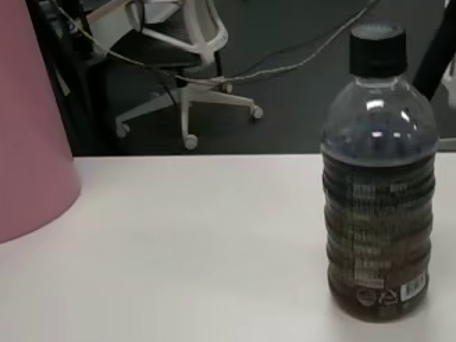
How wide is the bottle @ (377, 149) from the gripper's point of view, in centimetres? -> around 6.2 cm
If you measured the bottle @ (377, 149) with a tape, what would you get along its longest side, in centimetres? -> around 18.3 cm
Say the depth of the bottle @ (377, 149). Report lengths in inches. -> around 11.5 in
